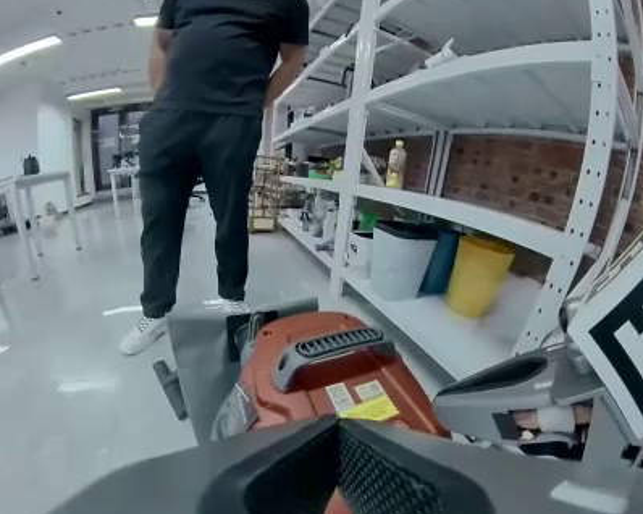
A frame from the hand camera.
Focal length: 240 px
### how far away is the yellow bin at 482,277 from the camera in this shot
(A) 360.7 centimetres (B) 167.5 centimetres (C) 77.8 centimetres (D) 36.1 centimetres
C

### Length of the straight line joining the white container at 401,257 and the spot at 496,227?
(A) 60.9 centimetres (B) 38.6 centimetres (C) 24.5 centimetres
B

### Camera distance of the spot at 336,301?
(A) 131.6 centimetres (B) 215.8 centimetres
A

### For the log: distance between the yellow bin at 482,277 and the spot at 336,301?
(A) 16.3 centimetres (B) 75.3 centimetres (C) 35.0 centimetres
B

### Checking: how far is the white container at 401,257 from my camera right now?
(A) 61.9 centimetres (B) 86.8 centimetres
B

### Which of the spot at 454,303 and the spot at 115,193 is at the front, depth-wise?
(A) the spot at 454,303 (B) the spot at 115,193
A

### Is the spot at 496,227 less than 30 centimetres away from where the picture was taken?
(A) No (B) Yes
A

